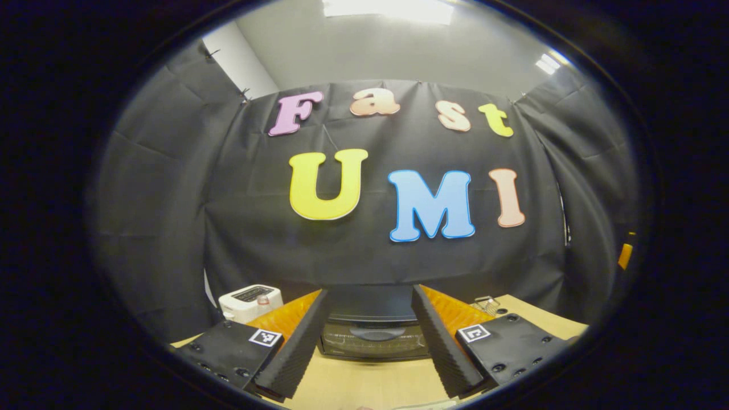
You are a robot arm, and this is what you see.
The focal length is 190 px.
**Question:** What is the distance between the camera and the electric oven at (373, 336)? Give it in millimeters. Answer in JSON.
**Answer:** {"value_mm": 305}

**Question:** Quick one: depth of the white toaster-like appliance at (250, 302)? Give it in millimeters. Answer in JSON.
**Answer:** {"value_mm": 397}

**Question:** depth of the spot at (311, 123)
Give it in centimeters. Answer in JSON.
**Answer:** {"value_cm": 85.6}

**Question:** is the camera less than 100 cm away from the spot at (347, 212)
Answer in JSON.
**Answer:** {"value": true}

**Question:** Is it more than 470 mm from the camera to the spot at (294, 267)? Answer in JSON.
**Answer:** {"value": true}

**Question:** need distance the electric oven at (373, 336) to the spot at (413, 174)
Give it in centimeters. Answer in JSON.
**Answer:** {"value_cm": 66.7}

